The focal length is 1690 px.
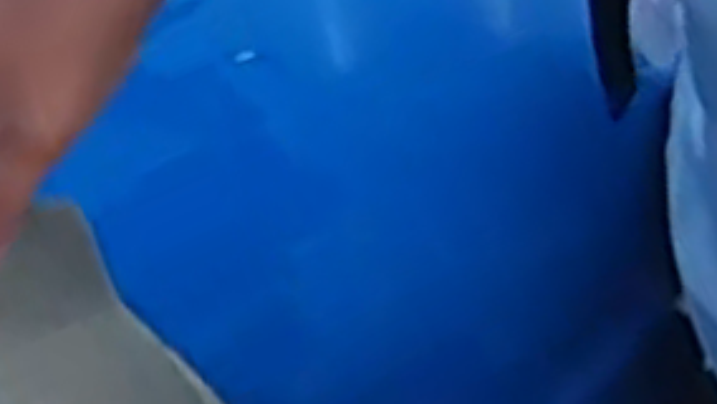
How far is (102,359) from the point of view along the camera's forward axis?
1.780 feet

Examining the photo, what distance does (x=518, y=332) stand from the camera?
2.521 feet

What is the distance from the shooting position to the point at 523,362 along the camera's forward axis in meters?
0.766

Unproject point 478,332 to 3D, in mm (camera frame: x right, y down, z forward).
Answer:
(53, 57, 746)

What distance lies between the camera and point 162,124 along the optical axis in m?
0.672

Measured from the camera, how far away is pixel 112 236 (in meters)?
0.644

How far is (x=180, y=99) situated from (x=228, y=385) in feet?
0.384

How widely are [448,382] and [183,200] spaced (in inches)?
5.89

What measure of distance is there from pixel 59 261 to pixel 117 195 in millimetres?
112

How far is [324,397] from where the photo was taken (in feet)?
2.222

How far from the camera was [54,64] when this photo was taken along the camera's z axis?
48.5 centimetres

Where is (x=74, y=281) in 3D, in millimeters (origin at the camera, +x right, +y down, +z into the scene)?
(-92, 26, 543)

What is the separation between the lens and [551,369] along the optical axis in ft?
2.555

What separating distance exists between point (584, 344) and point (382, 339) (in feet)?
0.463

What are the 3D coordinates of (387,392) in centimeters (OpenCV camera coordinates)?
(1.2, 7.9, 69.8)

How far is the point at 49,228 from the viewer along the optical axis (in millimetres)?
539
